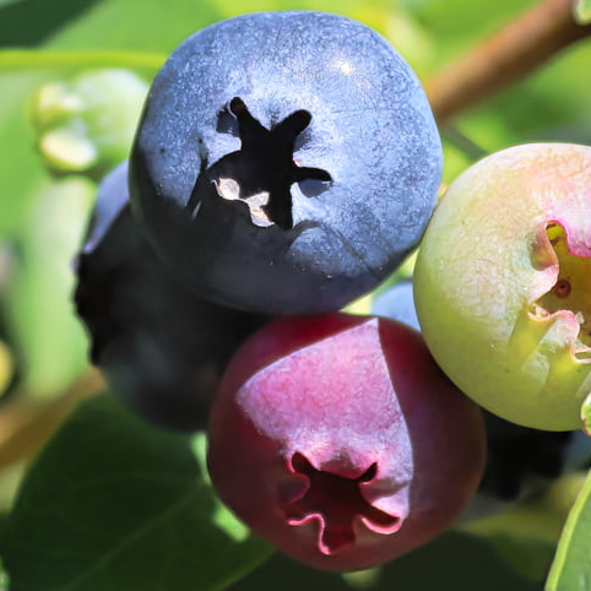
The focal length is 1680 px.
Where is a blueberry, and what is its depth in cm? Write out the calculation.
Pixel: (285, 161)
Opposite edges: (150, 237), (419, 87)
Apparent size = sqrt((419 - 150)^2 + (237 - 87)^2) = 308 px
Physical size ≈ 1.5 cm
Depth = focal length * physical size / apparent size = 1680 * 1.5 / 308 = 8.2 cm
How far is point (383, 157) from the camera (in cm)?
8.3
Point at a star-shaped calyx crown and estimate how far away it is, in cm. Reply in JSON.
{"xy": [586, 293], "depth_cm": 8.3}
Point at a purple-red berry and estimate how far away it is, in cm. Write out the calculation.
Pixel: (343, 440)
Opposite edges: (218, 396), (476, 487)
Apparent size = sqrt((476 - 218)^2 + (487 - 396)^2) = 274 px
Physical size ≈ 1.4 cm
Depth = focal length * physical size / apparent size = 1680 * 1.4 / 274 = 8.6 cm
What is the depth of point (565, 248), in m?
0.082
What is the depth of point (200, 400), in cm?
9.8
